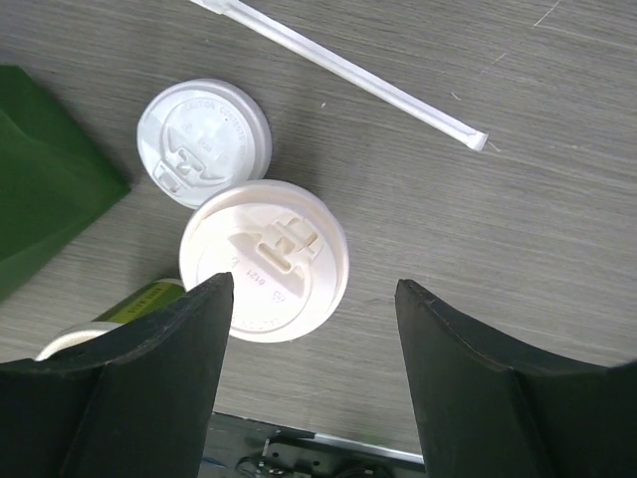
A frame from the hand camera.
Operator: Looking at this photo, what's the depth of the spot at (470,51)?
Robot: Approx. 27.2 centimeters
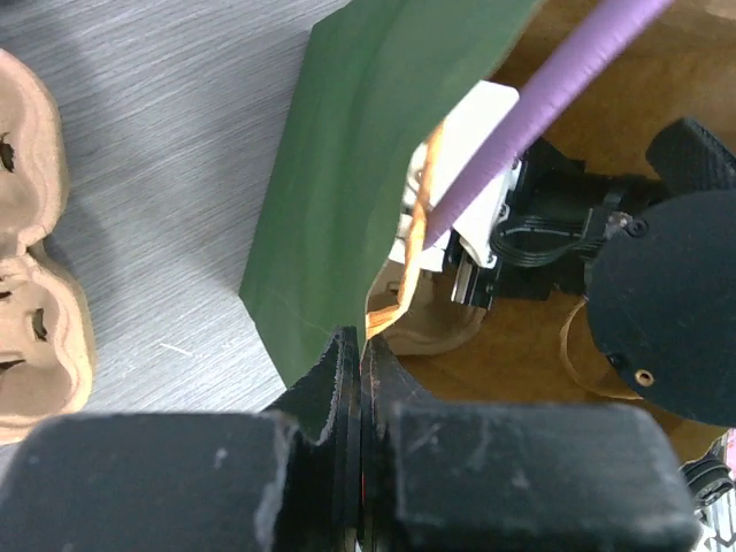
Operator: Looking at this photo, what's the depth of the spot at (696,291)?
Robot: Approx. 10.5 centimeters
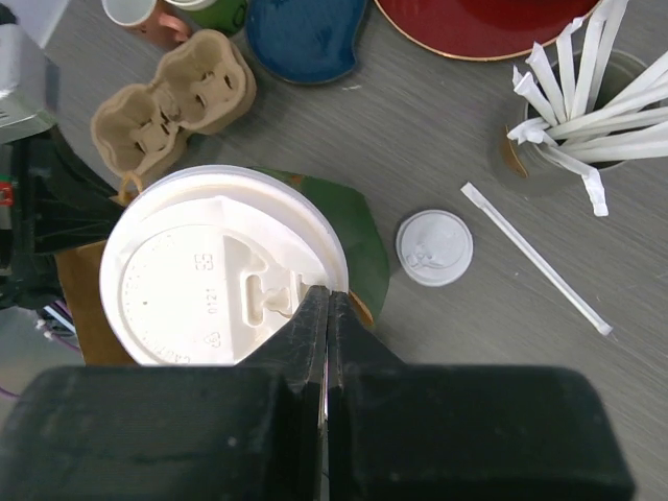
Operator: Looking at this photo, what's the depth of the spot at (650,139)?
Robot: Approx. 30.6 centimeters
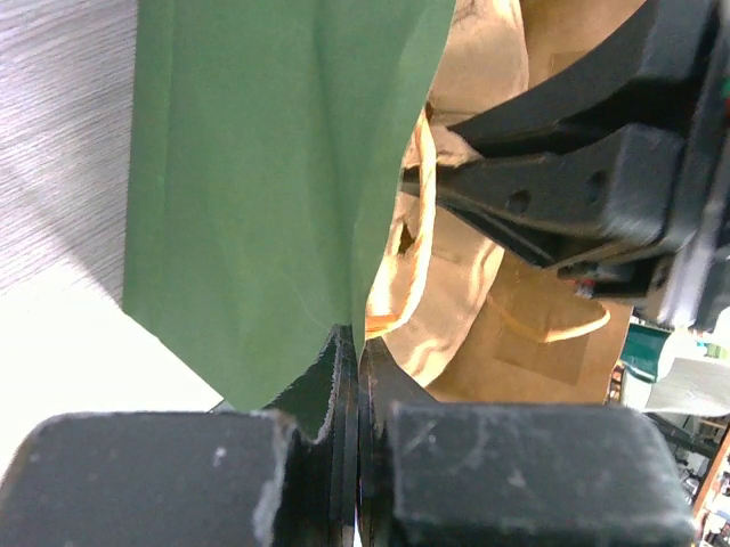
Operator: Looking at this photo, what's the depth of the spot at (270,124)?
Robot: Approx. 17.4 centimeters
